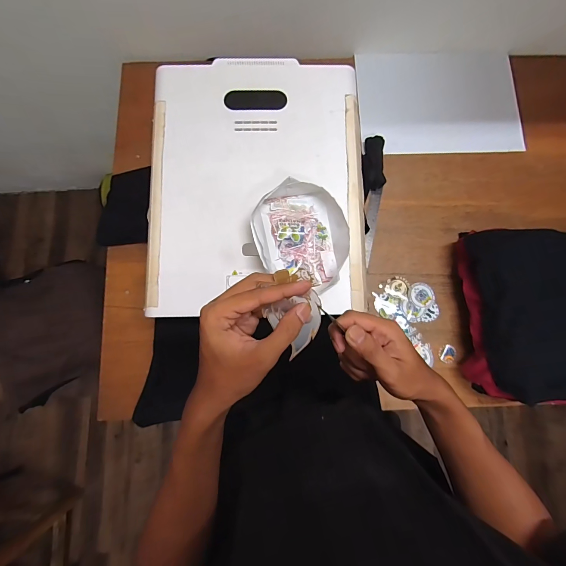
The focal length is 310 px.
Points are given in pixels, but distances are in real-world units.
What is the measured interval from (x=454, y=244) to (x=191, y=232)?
60.0cm

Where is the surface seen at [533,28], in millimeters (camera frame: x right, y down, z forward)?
(637, -646, 789)

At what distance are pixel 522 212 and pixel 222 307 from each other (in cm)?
84.2

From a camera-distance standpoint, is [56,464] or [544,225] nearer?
[544,225]

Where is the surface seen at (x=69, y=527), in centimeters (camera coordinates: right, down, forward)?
(-89.4, 102.4, 130.4)

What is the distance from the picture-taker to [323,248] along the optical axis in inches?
22.30

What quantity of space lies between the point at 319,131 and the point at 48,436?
168.1 cm

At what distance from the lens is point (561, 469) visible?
4.612 feet

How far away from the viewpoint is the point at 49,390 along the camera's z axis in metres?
0.972

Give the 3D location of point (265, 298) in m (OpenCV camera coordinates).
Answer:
(-0.016, 0.014, 0.277)

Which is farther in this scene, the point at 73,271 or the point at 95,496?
the point at 95,496

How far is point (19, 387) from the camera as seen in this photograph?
945mm

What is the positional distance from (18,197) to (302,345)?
2002 millimetres

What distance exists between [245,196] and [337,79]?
30.7 cm

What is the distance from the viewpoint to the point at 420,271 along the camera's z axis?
739 millimetres

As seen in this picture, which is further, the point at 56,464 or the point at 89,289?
the point at 56,464

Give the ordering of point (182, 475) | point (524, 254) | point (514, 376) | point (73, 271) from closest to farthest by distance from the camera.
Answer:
1. point (182, 475)
2. point (514, 376)
3. point (524, 254)
4. point (73, 271)

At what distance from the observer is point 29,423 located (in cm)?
140.3

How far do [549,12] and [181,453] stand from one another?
1213 mm

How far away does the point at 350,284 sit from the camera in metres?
0.566

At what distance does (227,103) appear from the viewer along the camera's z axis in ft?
2.007

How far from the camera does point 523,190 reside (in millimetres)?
764

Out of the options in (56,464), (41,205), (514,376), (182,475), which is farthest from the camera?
(41,205)
